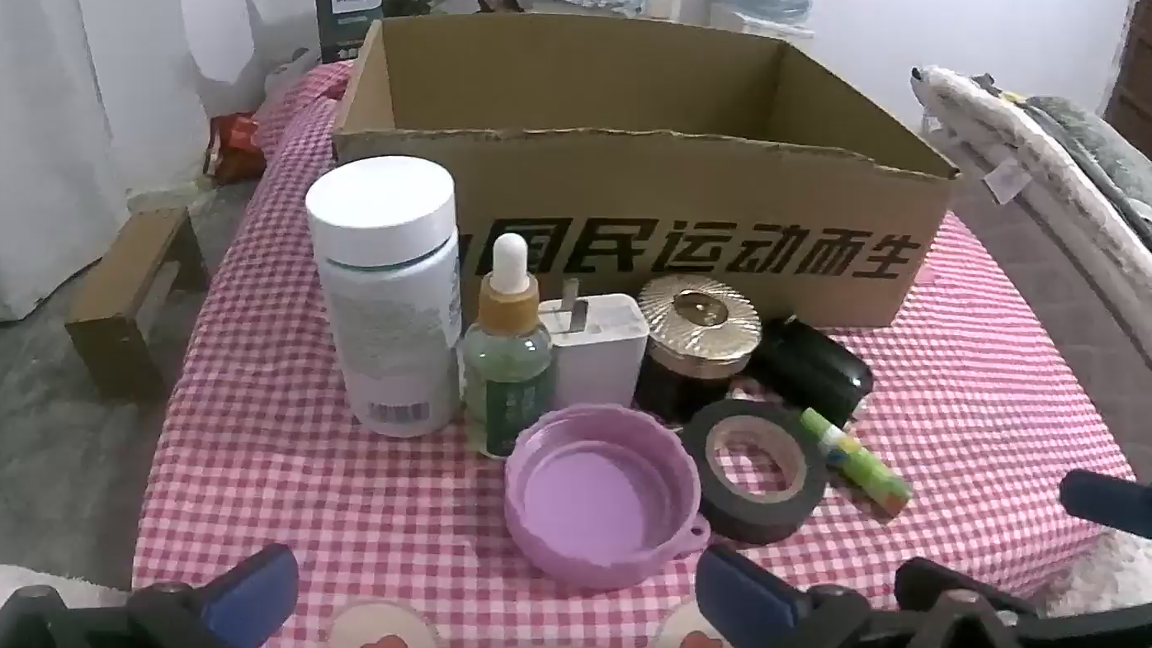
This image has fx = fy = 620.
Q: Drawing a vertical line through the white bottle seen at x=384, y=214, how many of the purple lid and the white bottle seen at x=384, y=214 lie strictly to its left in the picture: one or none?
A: none
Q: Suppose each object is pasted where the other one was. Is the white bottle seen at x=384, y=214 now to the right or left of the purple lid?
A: right
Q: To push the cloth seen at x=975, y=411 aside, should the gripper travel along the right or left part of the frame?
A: right
